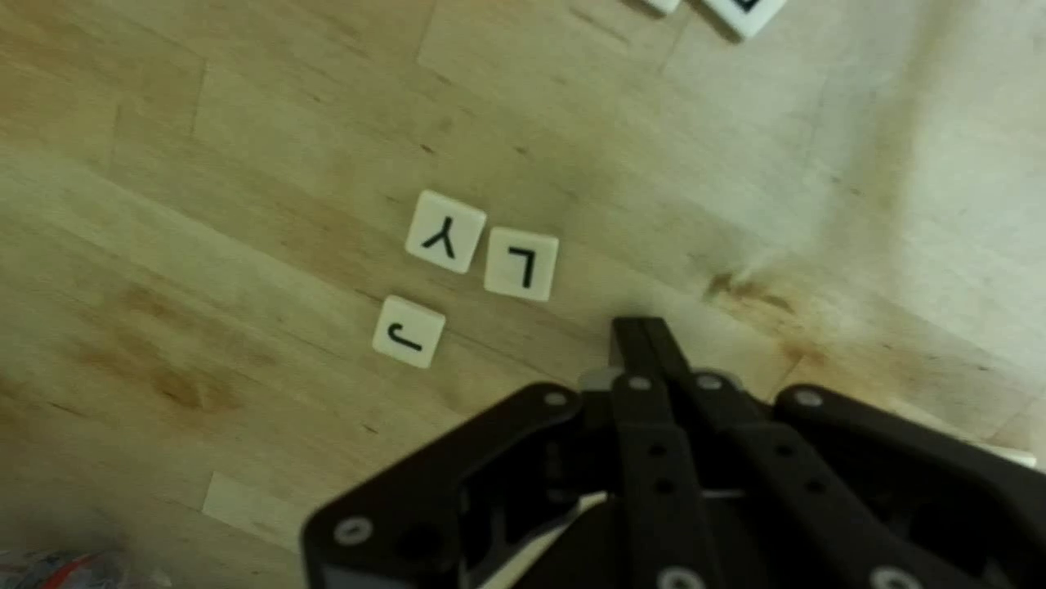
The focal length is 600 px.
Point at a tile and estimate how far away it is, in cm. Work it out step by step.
Position in the image: (448, 222)
Edge pixels: (413, 219), (477, 245)
Span in the image = sqrt((477 - 413)^2 + (245 - 219)^2) = 69 px
Actual span: about 1.9 cm
Distance = focal length * actual span / span in the image = 600 * 1.9 / 69 = 16.5 cm
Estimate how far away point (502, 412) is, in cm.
11.6
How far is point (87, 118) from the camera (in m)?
0.17
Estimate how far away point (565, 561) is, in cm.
8.3
